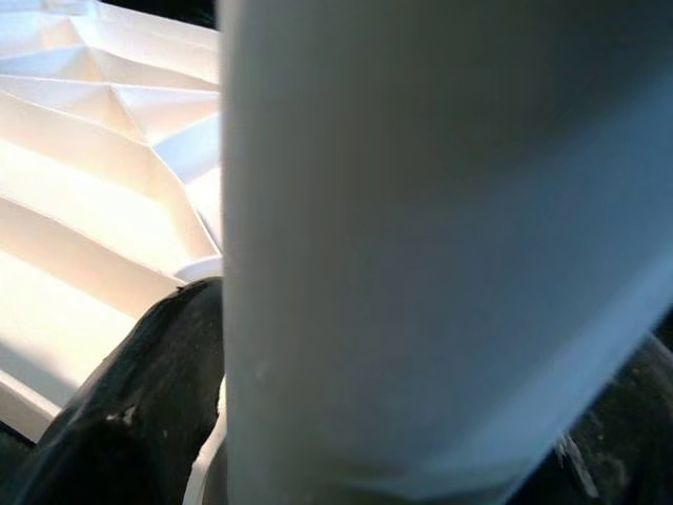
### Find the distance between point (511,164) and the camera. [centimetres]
It's roughly 7.6 cm from the lens.

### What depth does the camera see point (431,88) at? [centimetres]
8.0 cm, roughly.

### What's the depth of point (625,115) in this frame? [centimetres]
7.4 cm or so.

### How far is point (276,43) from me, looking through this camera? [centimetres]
Depth: 9.2 cm.

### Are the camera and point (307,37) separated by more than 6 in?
No

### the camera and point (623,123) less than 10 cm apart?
Yes

